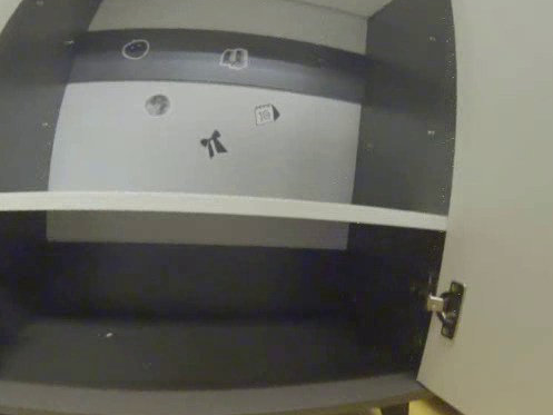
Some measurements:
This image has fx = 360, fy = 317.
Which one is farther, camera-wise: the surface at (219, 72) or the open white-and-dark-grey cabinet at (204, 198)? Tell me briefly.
the surface at (219, 72)
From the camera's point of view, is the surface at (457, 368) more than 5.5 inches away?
Yes.
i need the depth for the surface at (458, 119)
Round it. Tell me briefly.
Maybe 13 inches.
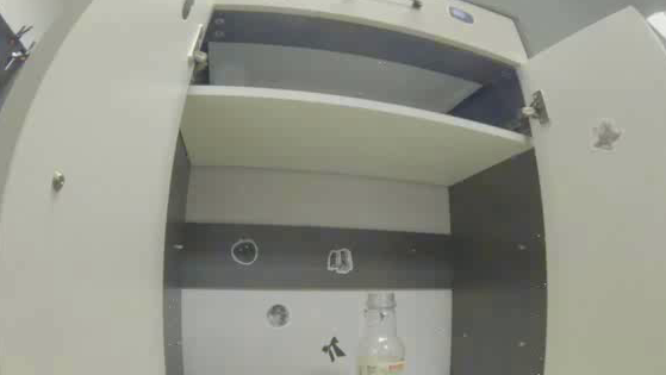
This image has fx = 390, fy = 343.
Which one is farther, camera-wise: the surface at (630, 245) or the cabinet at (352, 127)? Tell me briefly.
the cabinet at (352, 127)
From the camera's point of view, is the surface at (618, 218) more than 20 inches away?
No.
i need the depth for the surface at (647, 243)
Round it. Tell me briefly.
Maybe 12 inches.
